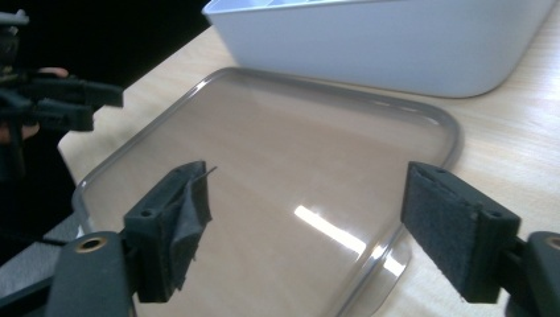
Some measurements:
[request] Depth check: which is nearer the camera, pixel (x=46, y=45) or pixel (x=189, y=233)?
[reply] pixel (x=189, y=233)
[request] Roughly how far is pixel (x=42, y=246) from pixel (x=315, y=70) in the actual scene?
[reply] around 105.8 cm
[request] What's the range from the camera to pixel (x=429, y=54)?
[reply] around 18.6 cm
[request] If you stretched a string from pixel (x=433, y=153) straight to pixel (x=429, y=54), how long would it be?
[reply] around 6.5 cm
[request] Q: distance between pixel (x=189, y=233) and pixel (x=46, y=45)?
[reply] around 99.2 cm
